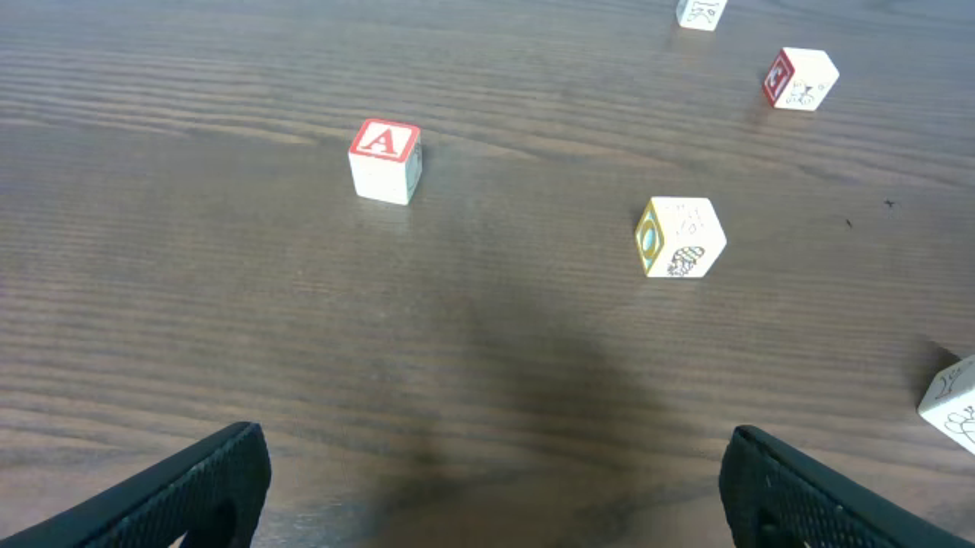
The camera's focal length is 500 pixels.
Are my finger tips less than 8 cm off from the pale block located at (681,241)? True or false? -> false
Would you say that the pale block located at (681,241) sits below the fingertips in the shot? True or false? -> false
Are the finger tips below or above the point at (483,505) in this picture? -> above
